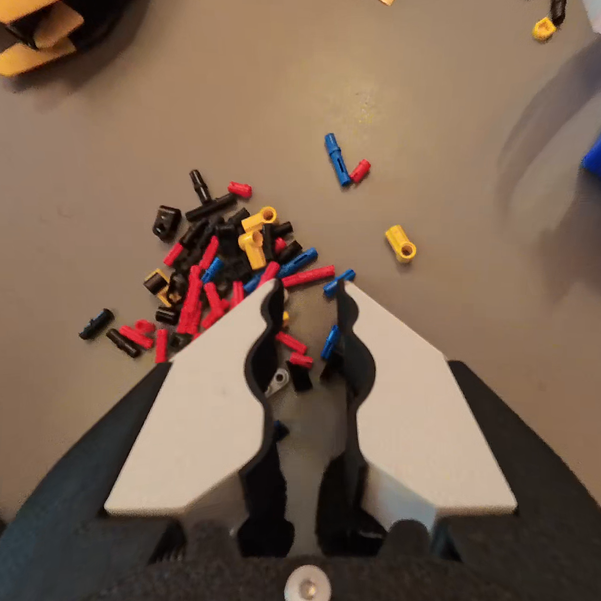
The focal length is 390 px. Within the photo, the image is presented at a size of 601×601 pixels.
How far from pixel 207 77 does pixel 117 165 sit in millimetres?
60

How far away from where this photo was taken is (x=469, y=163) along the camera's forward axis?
0.579ft

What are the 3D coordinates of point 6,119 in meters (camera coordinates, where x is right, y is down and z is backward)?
(-0.140, -0.086, -0.198)

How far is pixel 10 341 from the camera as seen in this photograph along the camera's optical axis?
0.18 meters

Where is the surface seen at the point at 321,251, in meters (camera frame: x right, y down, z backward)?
(0.011, -0.022, -0.176)

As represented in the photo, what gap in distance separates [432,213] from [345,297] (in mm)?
77

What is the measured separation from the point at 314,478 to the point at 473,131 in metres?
0.17

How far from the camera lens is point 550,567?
5.2 cm

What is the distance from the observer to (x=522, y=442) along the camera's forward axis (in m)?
0.07

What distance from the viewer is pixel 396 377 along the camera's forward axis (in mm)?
88

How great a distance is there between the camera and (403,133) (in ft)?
0.59

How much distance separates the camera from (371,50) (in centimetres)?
18.8

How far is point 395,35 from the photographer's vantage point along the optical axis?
0.19m

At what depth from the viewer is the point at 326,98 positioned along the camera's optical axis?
187mm

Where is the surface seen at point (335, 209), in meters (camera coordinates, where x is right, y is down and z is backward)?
(0.017, -0.041, -0.179)
